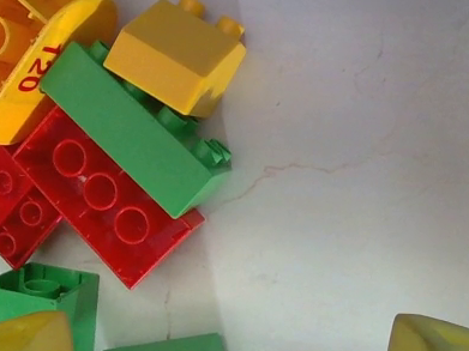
Checking: how far is the green cube at [36, 294] from my camera right now? Answer: 0.164 metres
the yellow brick at [182, 59], width Answer: 0.038 metres
What distance is the yellow brick at [182, 59] from the camera at? Answer: 0.144 metres
